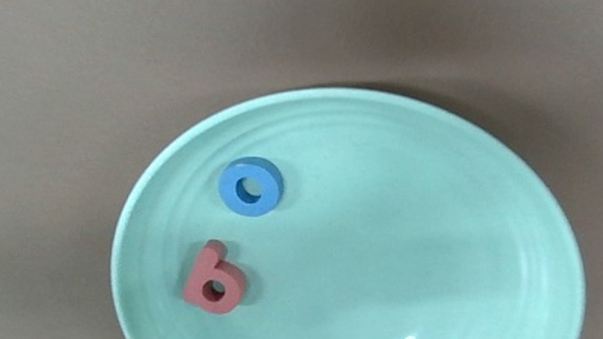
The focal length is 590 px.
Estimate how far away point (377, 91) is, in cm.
22.8
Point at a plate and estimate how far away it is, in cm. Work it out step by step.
Pixel: (413, 267)
Edge pixels: (112, 270), (582, 279)
Size in pixels = √((582 − 112)² + (279 − 270)²) = 470 px
Real size ≈ 19.2 cm
Depth = focal length × real size ÷ size in pixels = 590 × 19.2 ÷ 470 = 24.1 cm
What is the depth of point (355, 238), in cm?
25.5
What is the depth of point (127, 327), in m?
0.253
